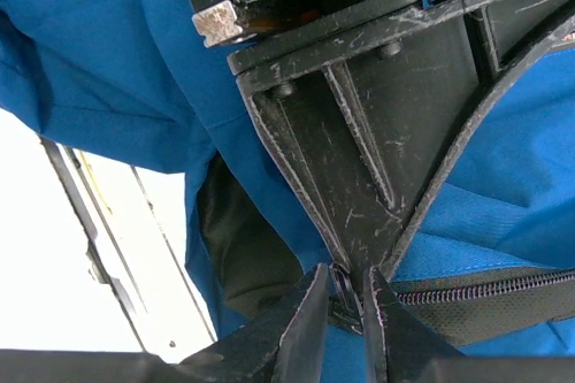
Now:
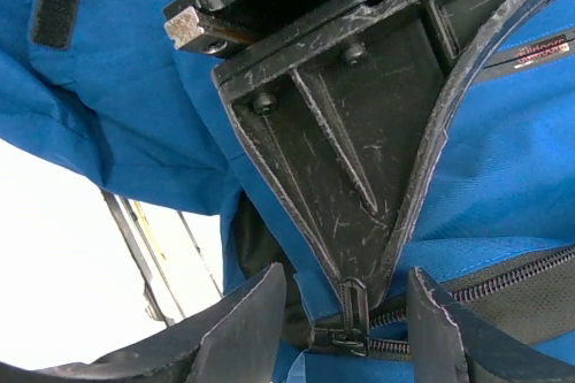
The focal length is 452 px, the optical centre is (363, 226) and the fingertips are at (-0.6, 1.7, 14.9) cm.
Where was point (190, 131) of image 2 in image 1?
[149, 75]
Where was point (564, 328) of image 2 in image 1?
[528, 323]
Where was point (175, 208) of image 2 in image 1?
[128, 163]
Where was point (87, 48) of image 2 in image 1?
out of view
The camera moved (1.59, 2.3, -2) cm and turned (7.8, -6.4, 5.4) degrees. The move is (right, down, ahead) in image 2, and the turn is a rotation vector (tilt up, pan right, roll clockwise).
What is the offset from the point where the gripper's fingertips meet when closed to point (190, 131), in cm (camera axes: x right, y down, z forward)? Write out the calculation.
Match in image 1: (149, 75)
Lens distortion: small
With the camera's turn undone = (149, 75) rotated by (-7.8, 6.4, -5.4) degrees = (204, 163)
Shift in y = 163 - 131 = 32 px
Pixels from centre = 163 - 226 = -63 px
Depth = (focal length * move down - pixels from centre * move ahead) / shift = (452 * 2.3 - (-63) * (-2)) / 32 = (1039.6 - 126) / 32 = 913.6 / 32 = 28.6 cm
Right of the camera: about -11.1 cm
Down from the camera: about -6.0 cm
From the fingertips = (right, down, depth) - fingertips = (-11.1, -6.0, 28.6) - (-0.6, 1.7, 14.9) = (-10.5, -7.7, 13.7) cm
If I closed now, would that point be between the fingertips? no
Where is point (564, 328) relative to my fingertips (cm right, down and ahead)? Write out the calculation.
Match in image 1: (528, 323)
Lens distortion: small
With the camera's turn undone = (528, 323) rotated by (-7.8, 6.4, -5.4) degrees = (608, 376)
Shift in y = 376 - 328 = 48 px
Pixels from centre = 376 - 226 = 150 px
Depth = (focal length * move down - pixels from centre * move ahead) / shift = (452 * 2.3 - 150 * (-2)) / 48 = (1039.6 - (-300)) / 48 = 1339.6 / 48 = 27.9 cm
Right of the camera = (x - centre x) * depth / focal length = (564 - 363) * 27.9 / 452 = 12.4 cm
Down from the camera = (y - centre y) * depth / focal length = (328 - 226) * 27.9 / 452 = 6.3 cm
From the fingertips = (right, down, depth) - fingertips = (12.4, 6.3, 27.9) - (-0.6, 1.7, 14.9) = (13.0, 4.6, 13.0) cm
If I closed now, would that point be between the fingertips? no
